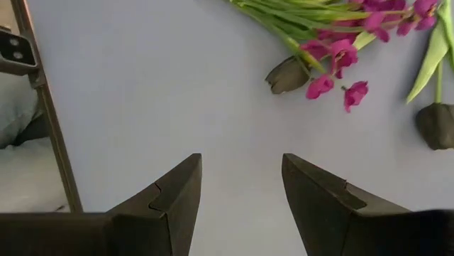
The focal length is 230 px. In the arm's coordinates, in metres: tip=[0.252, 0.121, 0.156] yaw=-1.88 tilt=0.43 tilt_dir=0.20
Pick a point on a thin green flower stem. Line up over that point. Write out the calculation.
Thin green flower stem: pixel (438, 88)
Where the gripper would land: (266, 144)
Offset right in the picture ≈ 0.172 m
Offset up in the picture ≈ 0.058 m
Picture right, in the arm's axes = (cos(yaw), sin(yaw)) = (cos(-1.88), sin(-1.88)) = (-0.304, -0.953)
Picture up, in the arm's axes = (-sin(yaw), cos(yaw)) = (0.953, -0.304)
Move = offset right × picture right + offset up × picture up = 0.172 × (-0.304, -0.953) + 0.058 × (0.953, -0.304) = (0.003, -0.182) m
Goal = tip + move = (0.252, 0.121) + (0.003, -0.182) = (0.255, -0.061) m
Distance to move = √(0.003² + (-0.182)²) = 0.182 m
Lined up before moving (within 0.02 m)? 0.182 ≥ 0.02, so no
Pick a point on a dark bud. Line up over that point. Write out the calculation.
Dark bud: pixel (435, 116)
Where the gripper would land: (266, 144)
Offset right in the picture ≈ 0.160 m
Offset up in the picture ≈ 0.030 m
Picture right, in the arm's axes = (cos(yaw), sin(yaw)) = (cos(-1.88), sin(-1.88)) = (-0.304, -0.953)
Picture up, in the arm's axes = (-sin(yaw), cos(yaw)) = (0.953, -0.304)
Move = offset right × picture right + offset up × picture up = 0.160 × (-0.304, -0.953) + 0.030 × (0.953, -0.304) = (-0.020, -0.162) m
Goal = tip + move = (0.252, 0.121) + (-0.020, -0.162) = (0.232, -0.041) m
Distance to move = √((-0.020)² + (-0.162)²) = 0.163 m
Lined up before moving (within 0.02 m)? 0.163 ≥ 0.02, so no
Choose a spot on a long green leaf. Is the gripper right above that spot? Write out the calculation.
Long green leaf: pixel (437, 50)
Where the gripper would land: (266, 144)
Offset right in the picture ≈ 0.165 m
Offset up in the picture ≈ 0.095 m
Picture right, in the arm's axes = (cos(yaw), sin(yaw)) = (cos(-1.88), sin(-1.88)) = (-0.304, -0.953)
Picture up, in the arm's axes = (-sin(yaw), cos(yaw)) = (0.953, -0.304)
Move = offset right × picture right + offset up × picture up = 0.165 × (-0.304, -0.953) + 0.095 × (0.953, -0.304) = (0.040, -0.186) m
Goal = tip + move = (0.252, 0.121) + (0.040, -0.186) = (0.292, -0.065) m
Distance to move = √(0.040² + (-0.186)²) = 0.190 m
Lined up (within 0.02 m)? 0.190 ≥ 0.02, so no
